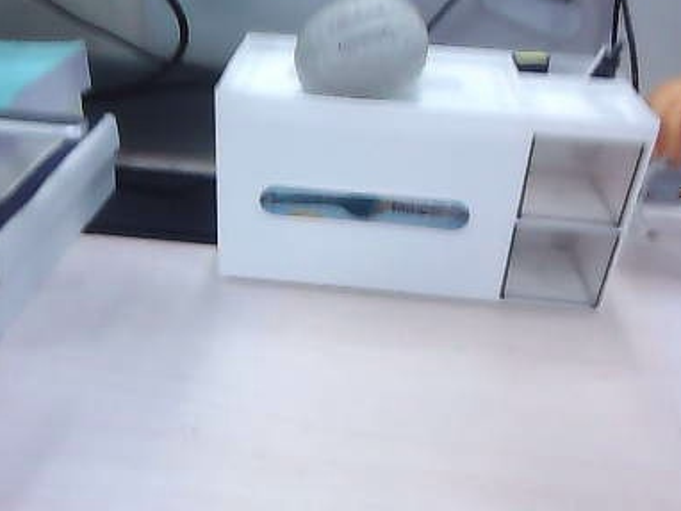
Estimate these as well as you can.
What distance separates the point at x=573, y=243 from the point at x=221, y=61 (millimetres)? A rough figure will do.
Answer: 313
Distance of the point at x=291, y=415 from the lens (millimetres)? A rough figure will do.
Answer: 392
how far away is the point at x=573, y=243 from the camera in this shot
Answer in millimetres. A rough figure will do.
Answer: 467
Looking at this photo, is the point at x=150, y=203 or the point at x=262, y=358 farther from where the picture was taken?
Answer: point at x=150, y=203
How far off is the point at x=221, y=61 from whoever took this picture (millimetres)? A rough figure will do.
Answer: 631
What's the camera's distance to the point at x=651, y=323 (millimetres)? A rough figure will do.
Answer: 490
